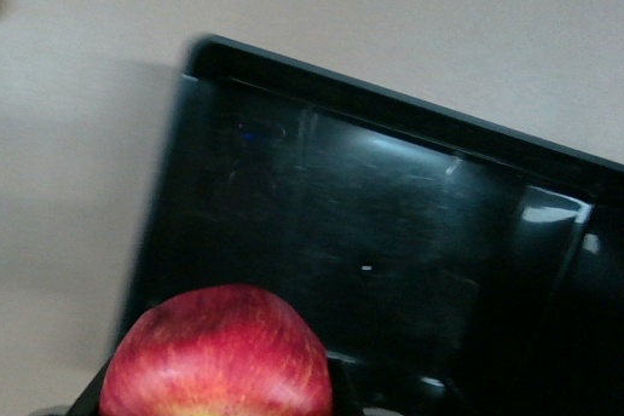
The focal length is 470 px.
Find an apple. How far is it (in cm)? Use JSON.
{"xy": [217, 406], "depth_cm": 11.8}
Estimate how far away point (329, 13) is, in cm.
33.0
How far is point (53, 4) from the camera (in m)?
0.329
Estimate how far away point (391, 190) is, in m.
0.353
